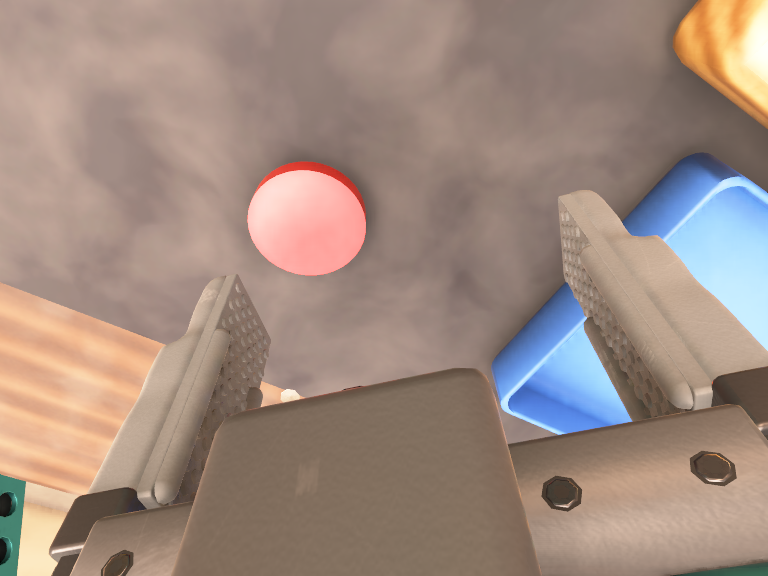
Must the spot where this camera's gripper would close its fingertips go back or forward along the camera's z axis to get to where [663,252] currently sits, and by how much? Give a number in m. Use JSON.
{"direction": "back", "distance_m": 0.047}

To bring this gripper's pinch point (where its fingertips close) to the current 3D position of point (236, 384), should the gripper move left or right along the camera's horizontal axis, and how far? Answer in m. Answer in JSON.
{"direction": "left", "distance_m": 0.045}

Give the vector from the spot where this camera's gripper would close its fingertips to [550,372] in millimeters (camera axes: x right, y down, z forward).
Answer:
(70, 43, 78)

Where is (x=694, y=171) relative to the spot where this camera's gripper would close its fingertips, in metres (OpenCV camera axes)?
(0.097, -0.034, 0.013)

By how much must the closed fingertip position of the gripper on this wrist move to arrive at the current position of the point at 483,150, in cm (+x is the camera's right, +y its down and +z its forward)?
(2.9, -4.3, 2.1)

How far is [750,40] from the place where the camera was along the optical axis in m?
0.13

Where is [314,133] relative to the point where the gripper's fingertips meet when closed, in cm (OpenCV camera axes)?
(-2.9, -4.8, 1.7)

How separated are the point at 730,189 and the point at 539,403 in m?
0.11

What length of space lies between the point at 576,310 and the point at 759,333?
0.10 m

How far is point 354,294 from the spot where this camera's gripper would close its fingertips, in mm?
58

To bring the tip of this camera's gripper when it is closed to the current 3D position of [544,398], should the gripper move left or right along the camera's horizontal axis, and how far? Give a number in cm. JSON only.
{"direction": "right", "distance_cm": 6.8}

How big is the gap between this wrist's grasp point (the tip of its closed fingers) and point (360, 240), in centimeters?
3.6

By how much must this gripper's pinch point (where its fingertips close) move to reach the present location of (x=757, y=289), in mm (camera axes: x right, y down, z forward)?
(147, 5, 53)

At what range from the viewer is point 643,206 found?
185 millimetres

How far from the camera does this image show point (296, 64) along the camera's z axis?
6.39 inches

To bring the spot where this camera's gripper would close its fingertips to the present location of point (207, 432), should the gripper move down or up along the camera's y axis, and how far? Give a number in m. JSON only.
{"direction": "down", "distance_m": 0.037}

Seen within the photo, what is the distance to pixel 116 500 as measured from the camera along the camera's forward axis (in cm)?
9.3

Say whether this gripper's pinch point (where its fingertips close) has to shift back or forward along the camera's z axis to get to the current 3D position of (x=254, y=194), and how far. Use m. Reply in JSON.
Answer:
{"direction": "forward", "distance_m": 0.022}

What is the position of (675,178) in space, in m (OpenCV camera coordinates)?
(0.099, -0.037, 0.177)
